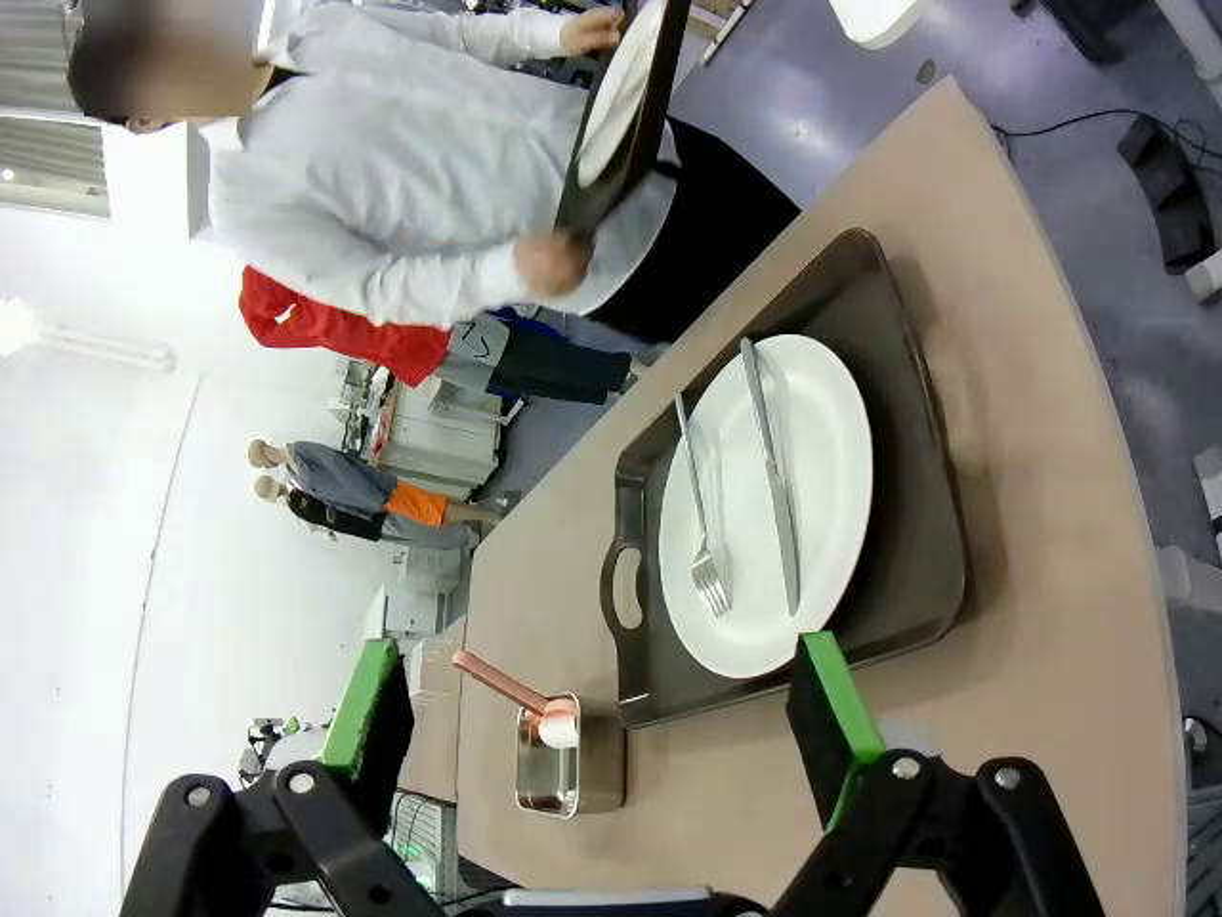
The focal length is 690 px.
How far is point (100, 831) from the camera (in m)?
3.261
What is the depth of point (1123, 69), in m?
0.957
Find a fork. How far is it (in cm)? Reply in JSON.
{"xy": [707, 577], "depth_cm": 54.4}
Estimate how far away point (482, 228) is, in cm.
77.8
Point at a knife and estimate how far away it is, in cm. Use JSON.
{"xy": [783, 511], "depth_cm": 47.9}
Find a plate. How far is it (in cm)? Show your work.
Position in the image: (816, 411)
Edges: (728, 674), (803, 337)
Apparent size = √((803 - 728)² + (674 - 337)²) = 345 px
Physical size ≈ 25.3 cm
Depth = focal length × physical size / apparent size = 690 × 25.3 / 345 = 50.6 cm
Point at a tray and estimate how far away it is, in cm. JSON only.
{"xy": [902, 600], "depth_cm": 38.0}
